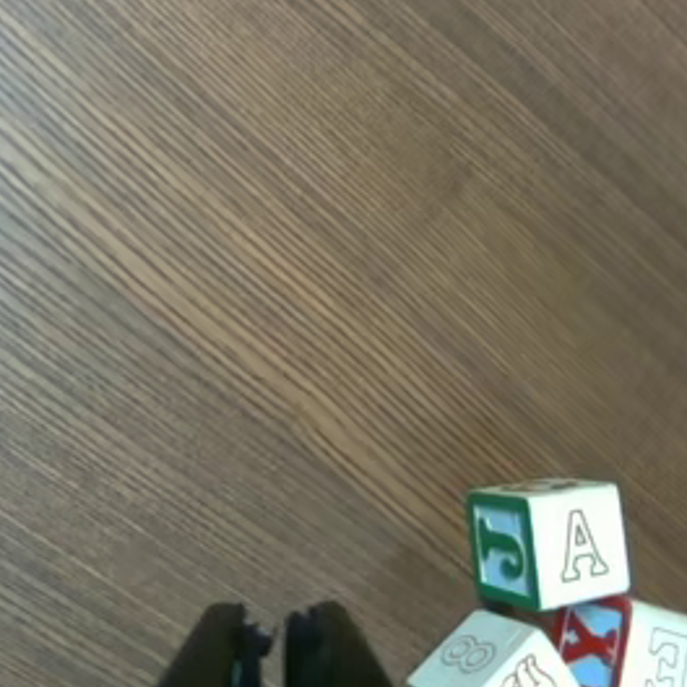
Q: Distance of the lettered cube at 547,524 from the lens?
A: 22.0 cm.
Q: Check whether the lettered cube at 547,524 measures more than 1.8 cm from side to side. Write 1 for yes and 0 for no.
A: 1
